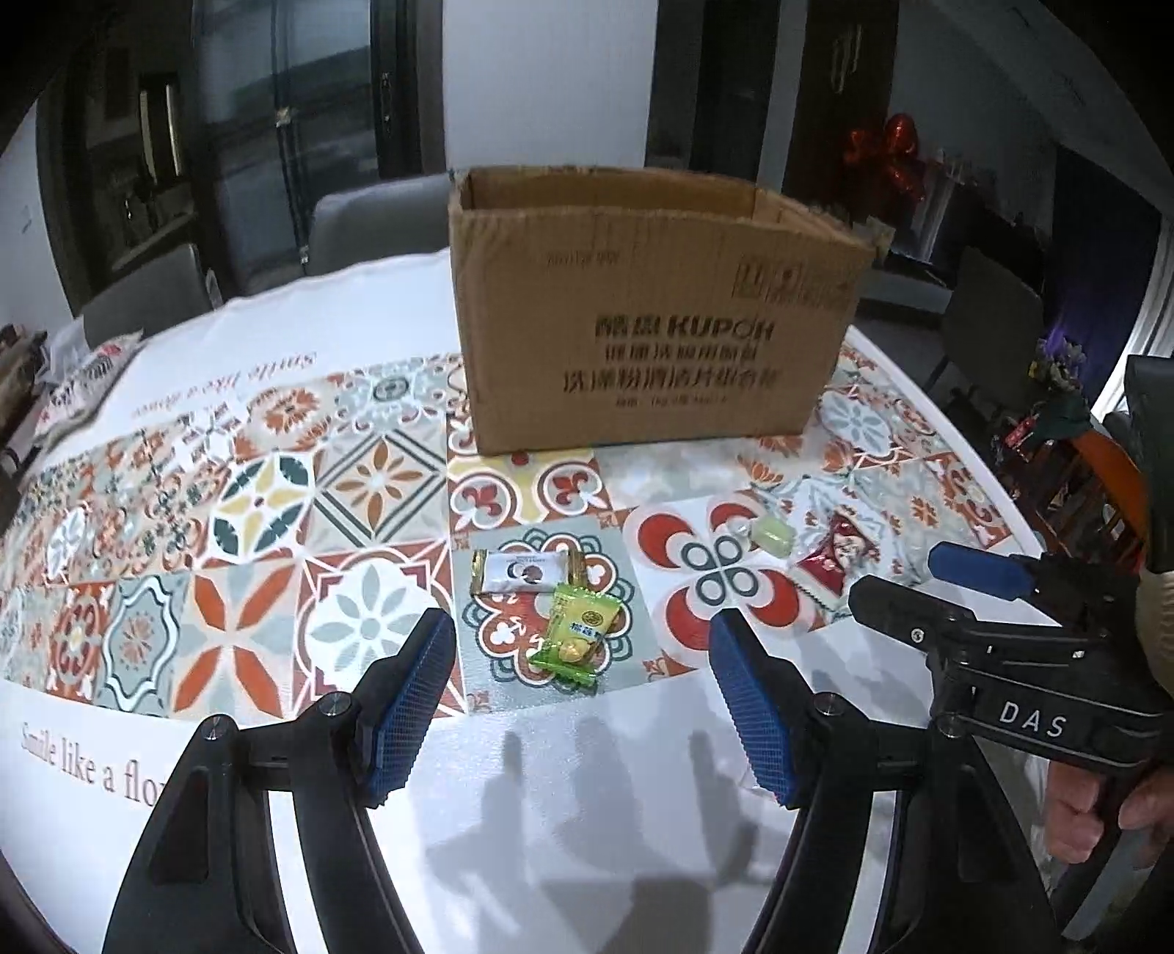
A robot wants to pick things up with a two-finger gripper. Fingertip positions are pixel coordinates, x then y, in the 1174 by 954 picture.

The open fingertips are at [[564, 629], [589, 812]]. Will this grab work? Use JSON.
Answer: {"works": false, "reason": "finger_hits_object"}

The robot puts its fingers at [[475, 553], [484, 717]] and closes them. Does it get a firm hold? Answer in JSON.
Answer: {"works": false, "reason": "slips"}

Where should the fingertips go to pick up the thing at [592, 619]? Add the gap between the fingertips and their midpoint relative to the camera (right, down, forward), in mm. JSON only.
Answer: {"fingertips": [[547, 543], [573, 708]], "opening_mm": 87, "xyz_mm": [-11, 56, 204]}

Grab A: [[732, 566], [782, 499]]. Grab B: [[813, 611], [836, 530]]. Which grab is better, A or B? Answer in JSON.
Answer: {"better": "A", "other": "misses"}

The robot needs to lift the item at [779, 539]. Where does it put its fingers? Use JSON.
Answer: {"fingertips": [[759, 562], [784, 517]]}

